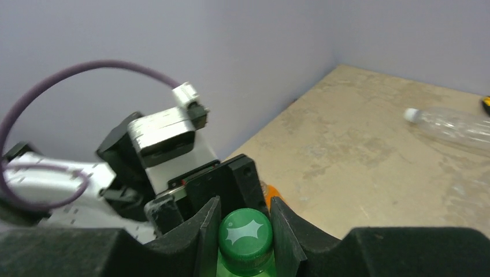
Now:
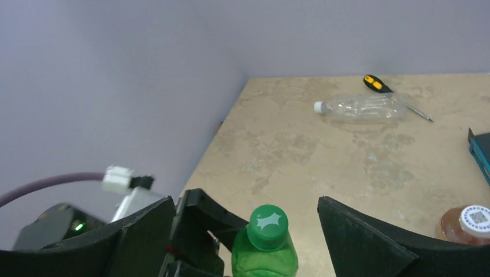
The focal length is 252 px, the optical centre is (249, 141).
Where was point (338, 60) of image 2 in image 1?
[457, 70]
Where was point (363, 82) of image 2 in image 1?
[480, 102]
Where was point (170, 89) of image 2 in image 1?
[259, 49]
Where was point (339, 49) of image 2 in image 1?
[465, 56]
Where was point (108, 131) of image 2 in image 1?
[191, 70]
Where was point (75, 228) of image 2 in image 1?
moved
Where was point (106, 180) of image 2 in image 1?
moved
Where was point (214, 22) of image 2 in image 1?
out of view
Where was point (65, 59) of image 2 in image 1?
out of view
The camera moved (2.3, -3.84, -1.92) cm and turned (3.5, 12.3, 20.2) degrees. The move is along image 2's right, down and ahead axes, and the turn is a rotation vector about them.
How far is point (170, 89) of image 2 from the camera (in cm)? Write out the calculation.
Same point in image 1: (259, 49)
Lens distortion: small
With the camera's turn undone = (259, 49) rotated by (-3.5, -12.3, -20.2) degrees = (176, 75)
Parallax in y = 75 − 89 = -14 px
Pixels from centre = 75 − 141 = -66 px
Depth = (focal length × move down − pixels from centre × move ahead) ÷ parallax = (252 × (-3.84) − (-66) × (-1.92)) ÷ (-14) = (-967.68 − 126.72) ÷ (-14) = -1094.4 ÷ (-14) = 78.2 cm
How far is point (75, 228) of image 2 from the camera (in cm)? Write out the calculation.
Same point in image 1: it moved, so can't triangulate
Estimated depth ≈ 20.9 cm
